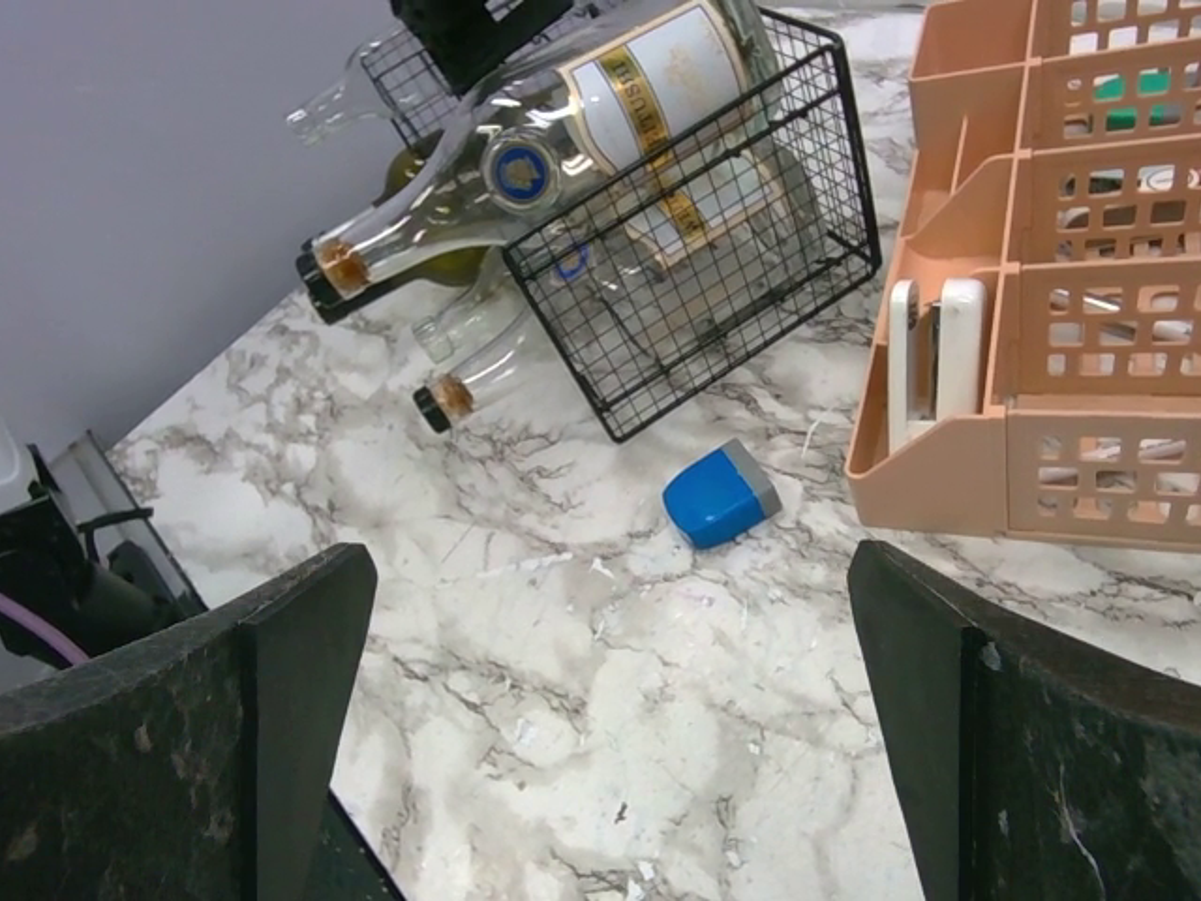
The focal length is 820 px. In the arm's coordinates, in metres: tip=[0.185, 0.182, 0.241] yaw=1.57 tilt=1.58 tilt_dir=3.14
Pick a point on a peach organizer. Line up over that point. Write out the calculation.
Peach organizer: at (1171, 177)
Going straight down, the gripper lands at: (831, 869)
Offset right in the image ≈ 0.217 m
Offset up in the image ≈ 0.270 m
Image right, in the arm's axes = (cos(yaw), sin(yaw)) = (cos(1.57), sin(1.57)) = (0.001, 1.000)
Image up, in the arm's axes = (-sin(yaw), cos(yaw)) = (-1.000, 0.001)
Move = offset right · image right + offset up · image up = 0.217 · (0.001, 1.000) + 0.270 · (-1.000, 0.001) = (-0.270, 0.217) m
Target = tip + move = (0.185, 0.182) + (-0.270, 0.217) = (-0.085, 0.399) m
Length of the move = √((-0.270)² + 0.217²) = 0.346 m
Lined up already (within 0.02 m)? 0.346 ≥ 0.02, so no
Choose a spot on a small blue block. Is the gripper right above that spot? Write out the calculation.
Small blue block: at (717, 496)
Going straight down, the gripper lands at: (831, 869)
Offset right in the image ≈ -0.028 m
Offset up in the image ≈ 0.172 m
Image right, in the arm's axes = (cos(yaw), sin(yaw)) = (cos(1.57), sin(1.57)) = (0.001, 1.000)
Image up, in the arm's axes = (-sin(yaw), cos(yaw)) = (-1.000, 0.001)
Move = offset right · image right + offset up · image up = -0.028 · (0.001, 1.000) + 0.172 · (-1.000, 0.001) = (-0.172, -0.028) m
Target = tip + move = (0.185, 0.182) + (-0.172, -0.028) = (0.013, 0.154) m
Length of the move = √((-0.172)² + (-0.028)²) = 0.174 m
Lined up (within 0.02 m)? 0.174 ≥ 0.02, so no
